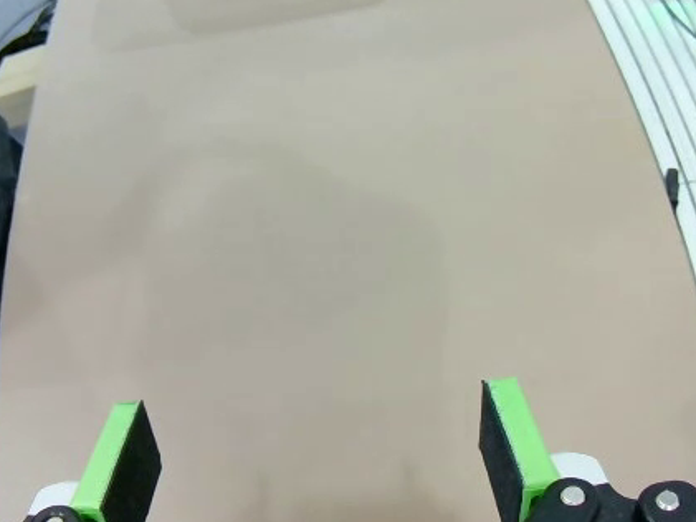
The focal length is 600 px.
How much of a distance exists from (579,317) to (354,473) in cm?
20.4

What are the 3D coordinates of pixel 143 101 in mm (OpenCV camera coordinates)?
(-201, -157, 554)

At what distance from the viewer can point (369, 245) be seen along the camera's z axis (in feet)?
1.564

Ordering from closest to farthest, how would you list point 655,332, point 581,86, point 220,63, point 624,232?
point 655,332 < point 624,232 < point 581,86 < point 220,63

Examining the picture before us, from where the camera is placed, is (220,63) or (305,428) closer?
(305,428)

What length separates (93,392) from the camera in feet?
1.480

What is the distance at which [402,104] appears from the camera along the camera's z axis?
1.715 ft

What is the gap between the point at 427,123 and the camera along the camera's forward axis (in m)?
0.513

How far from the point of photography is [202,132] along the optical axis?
53.2 cm

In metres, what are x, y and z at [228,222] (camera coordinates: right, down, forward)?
(-0.099, -0.032, 0.496)

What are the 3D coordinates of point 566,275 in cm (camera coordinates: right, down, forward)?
(17.1, 1.2, 45.1)

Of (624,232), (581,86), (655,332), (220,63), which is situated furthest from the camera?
(220,63)

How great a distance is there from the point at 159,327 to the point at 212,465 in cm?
11.9

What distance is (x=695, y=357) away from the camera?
1.360 feet

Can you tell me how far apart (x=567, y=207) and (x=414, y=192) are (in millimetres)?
129

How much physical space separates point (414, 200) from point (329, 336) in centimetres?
13.0

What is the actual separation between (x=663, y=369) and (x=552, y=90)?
265mm

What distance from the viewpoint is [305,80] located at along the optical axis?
1.783 feet

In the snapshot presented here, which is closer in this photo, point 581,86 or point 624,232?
point 624,232

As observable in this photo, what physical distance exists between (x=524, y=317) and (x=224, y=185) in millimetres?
273

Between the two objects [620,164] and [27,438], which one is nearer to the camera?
[27,438]

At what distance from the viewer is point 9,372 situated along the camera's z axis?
46.3 cm

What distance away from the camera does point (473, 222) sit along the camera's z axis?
18.71 inches
